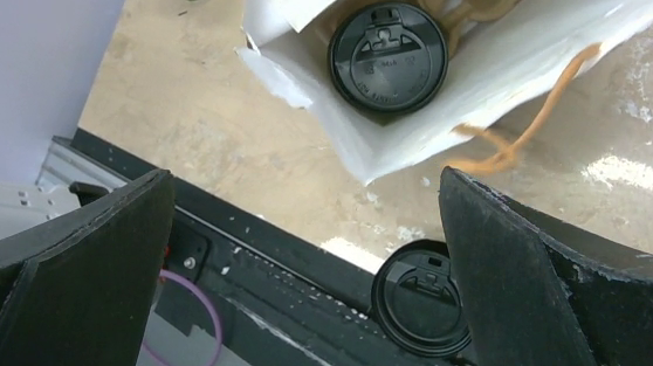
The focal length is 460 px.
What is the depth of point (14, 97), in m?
0.704
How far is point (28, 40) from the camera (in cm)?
69.5
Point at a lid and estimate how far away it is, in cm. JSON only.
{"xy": [418, 309], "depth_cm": 40.1}
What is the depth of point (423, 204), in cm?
46.5
